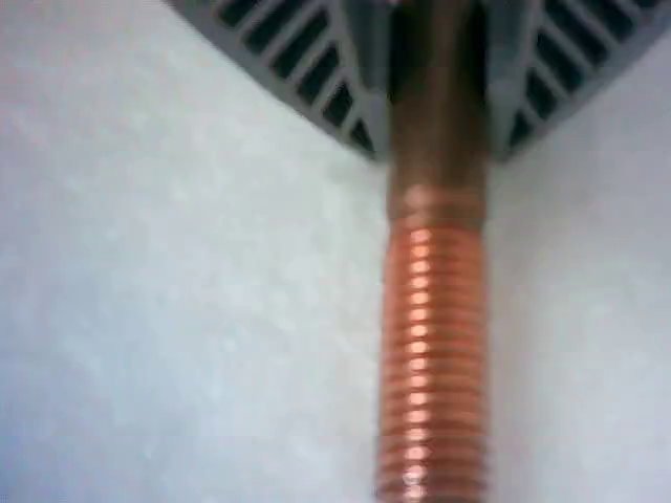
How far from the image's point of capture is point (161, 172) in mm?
105

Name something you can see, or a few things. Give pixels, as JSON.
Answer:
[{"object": "copper bolt", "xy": [435, 315]}]
